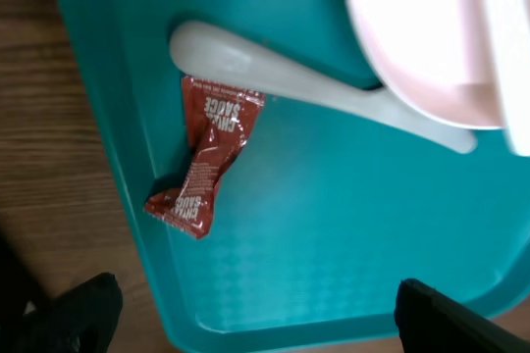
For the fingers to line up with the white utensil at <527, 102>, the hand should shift 12.0 centimeters right.
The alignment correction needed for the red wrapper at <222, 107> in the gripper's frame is 1.6 centimeters left and 3.6 centimeters up.
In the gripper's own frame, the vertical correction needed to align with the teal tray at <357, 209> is 3.8 centimeters down.
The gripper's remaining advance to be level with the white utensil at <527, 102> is 7.0 centimeters.
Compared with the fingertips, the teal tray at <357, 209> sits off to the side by 6.5 centimeters right.
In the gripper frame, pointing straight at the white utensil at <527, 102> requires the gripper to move up.
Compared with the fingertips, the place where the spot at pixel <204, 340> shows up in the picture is lower.
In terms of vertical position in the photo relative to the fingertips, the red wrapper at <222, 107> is further up.
